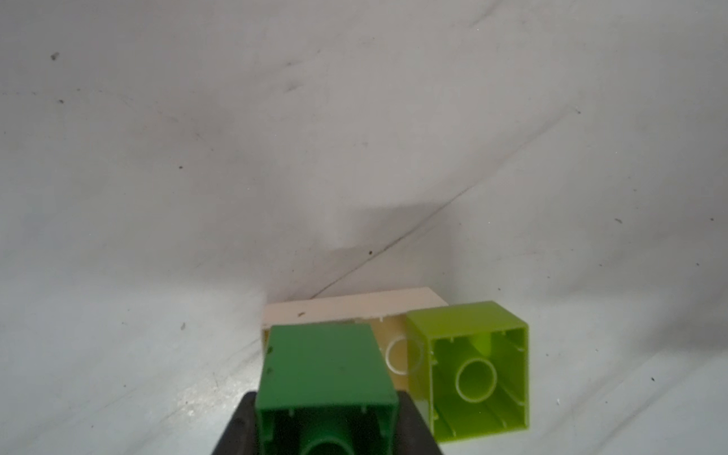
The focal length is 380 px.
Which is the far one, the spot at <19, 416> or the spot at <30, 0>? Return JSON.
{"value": "spot at <19, 416>"}

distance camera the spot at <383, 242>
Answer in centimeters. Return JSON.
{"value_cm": 14.4}

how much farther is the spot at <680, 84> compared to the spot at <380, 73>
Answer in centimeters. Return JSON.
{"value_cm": 2.6}

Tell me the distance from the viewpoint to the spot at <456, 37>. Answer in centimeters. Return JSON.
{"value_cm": 13.7}

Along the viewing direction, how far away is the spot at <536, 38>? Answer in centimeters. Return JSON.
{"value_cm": 14.4}

